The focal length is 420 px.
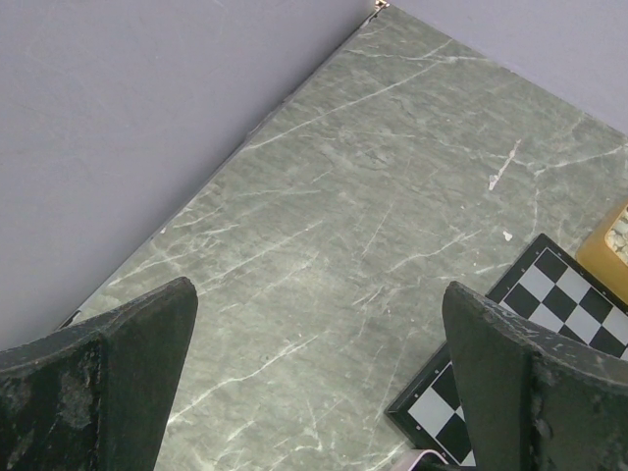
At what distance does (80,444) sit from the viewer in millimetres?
84

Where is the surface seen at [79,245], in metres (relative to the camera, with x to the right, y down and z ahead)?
(-0.215, 0.010, 0.400)

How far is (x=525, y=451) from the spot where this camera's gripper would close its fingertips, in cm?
8.2

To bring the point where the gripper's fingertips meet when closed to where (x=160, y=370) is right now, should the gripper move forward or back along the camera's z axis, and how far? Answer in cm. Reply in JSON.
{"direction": "back", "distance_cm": 2.8}

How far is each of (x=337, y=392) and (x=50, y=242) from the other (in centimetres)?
28.8

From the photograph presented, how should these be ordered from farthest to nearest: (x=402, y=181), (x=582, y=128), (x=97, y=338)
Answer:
(x=582, y=128) → (x=402, y=181) → (x=97, y=338)

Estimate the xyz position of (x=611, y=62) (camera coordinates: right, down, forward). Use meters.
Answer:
(0.400, -0.233, 0.545)

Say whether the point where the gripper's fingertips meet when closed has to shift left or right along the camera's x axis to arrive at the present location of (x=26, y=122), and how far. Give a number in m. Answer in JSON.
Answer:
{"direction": "left", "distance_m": 0.195}

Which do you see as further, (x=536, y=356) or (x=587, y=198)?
(x=587, y=198)

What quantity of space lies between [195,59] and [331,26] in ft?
0.905

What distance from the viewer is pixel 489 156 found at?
0.550 m

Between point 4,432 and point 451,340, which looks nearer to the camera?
point 4,432

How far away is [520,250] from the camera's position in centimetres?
49.1

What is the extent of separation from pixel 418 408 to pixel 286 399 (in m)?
0.124

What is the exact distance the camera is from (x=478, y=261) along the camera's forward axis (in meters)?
0.480

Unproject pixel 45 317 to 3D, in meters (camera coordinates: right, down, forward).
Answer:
(-0.255, 0.078, 0.413)

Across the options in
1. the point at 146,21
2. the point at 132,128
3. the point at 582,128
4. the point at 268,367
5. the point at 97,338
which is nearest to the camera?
the point at 97,338

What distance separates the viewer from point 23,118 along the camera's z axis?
11.37 inches

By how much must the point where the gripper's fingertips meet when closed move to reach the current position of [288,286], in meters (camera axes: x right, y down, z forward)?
(-0.027, 0.035, 0.298)

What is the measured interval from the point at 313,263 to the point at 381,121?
0.224 meters

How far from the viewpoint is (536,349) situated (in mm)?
83

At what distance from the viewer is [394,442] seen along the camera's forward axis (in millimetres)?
389

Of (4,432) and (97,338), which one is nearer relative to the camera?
(4,432)

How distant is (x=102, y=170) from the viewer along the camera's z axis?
1.236ft

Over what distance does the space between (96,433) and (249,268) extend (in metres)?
0.364

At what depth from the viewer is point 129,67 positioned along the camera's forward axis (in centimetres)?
34.1

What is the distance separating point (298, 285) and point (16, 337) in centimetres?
26.5
